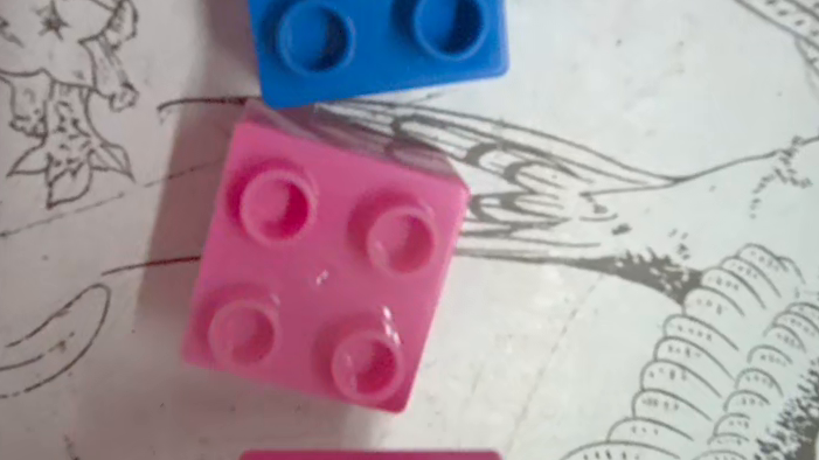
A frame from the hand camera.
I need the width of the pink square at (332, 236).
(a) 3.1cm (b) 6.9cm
a

